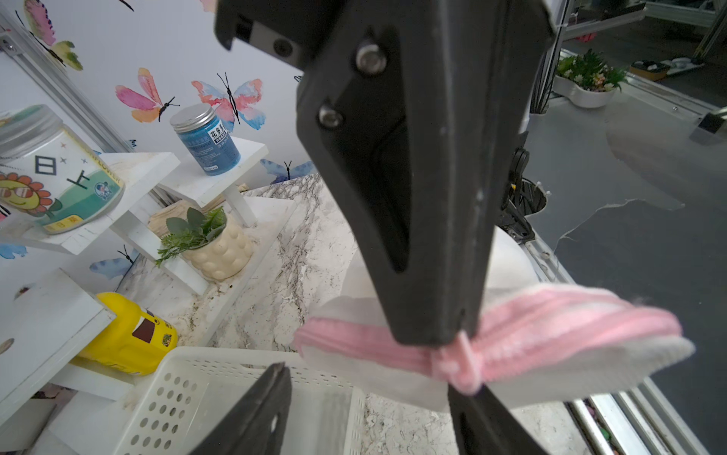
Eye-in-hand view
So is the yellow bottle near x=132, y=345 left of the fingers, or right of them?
Left
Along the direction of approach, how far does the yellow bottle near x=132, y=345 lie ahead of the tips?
17.5 cm
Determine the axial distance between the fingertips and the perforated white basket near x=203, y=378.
16.8 cm
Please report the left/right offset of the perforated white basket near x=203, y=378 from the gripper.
Left: 22.8 cm
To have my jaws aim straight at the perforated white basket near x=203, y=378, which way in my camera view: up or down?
Down
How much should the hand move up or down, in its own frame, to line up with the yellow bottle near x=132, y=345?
Down: 18.8 cm
